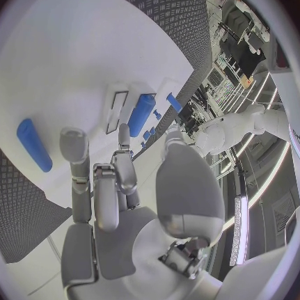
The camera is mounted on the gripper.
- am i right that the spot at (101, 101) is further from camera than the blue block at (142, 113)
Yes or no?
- no
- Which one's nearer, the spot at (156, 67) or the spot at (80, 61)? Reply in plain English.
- That would be the spot at (80, 61).
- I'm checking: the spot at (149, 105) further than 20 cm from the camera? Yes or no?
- no
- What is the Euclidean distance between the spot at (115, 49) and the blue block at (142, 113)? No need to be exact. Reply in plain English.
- Close to 7 cm.
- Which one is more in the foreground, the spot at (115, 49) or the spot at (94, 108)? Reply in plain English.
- It's the spot at (115, 49).
